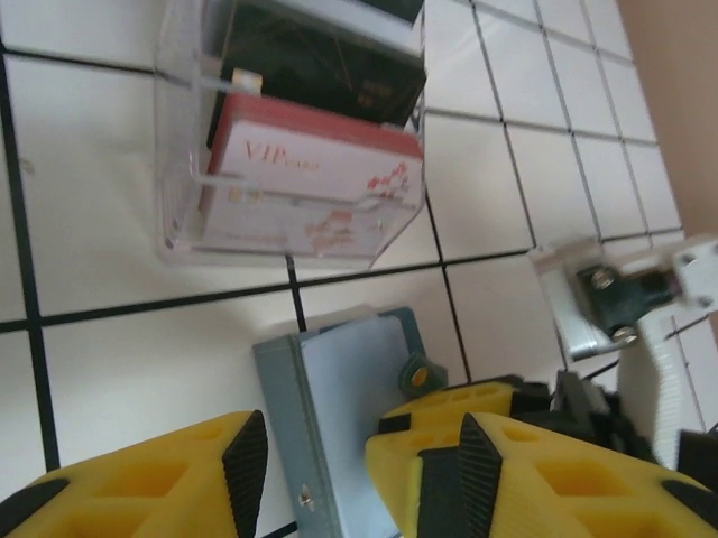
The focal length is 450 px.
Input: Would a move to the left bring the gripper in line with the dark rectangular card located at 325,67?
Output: yes
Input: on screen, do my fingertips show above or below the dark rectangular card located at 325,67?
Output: below
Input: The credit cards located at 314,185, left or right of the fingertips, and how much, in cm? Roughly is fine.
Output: left: 2 centimeters
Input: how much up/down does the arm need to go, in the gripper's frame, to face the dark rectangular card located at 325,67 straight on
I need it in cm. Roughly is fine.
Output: up: 7 centimeters
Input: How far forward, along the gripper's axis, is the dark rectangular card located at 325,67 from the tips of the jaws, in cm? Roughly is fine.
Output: 12 centimeters
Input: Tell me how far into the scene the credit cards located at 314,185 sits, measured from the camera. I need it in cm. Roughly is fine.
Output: 18 centimeters
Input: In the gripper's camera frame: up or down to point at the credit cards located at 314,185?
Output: up
